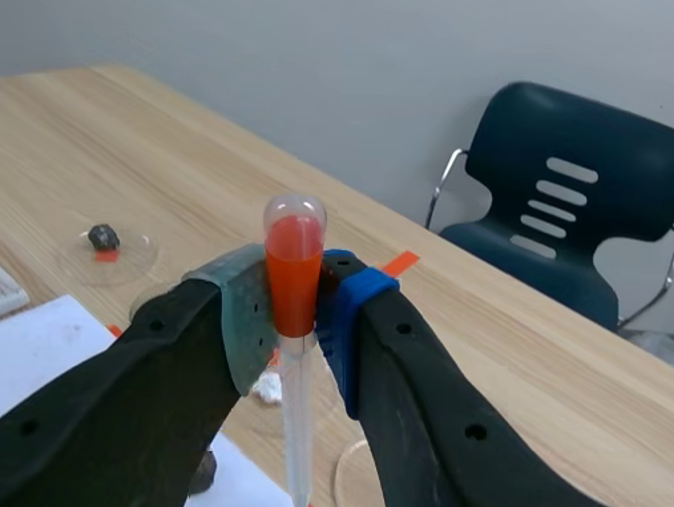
quick check: pixel (500, 1) or pixel (162, 55) closer to cam? Format: JSON
Answer:
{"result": "pixel (500, 1)"}
How much is the distance from pixel (338, 336) to pixel (520, 115) in centimetres? Format: JSON
Answer:
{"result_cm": 114.2}
closer to camera: pixel (144, 148) or pixel (520, 115)? Format: JSON
Answer:
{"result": "pixel (144, 148)"}
How far back from the lens is pixel (443, 147) in centimetres? Format: JSON
Answer:
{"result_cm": 126.8}
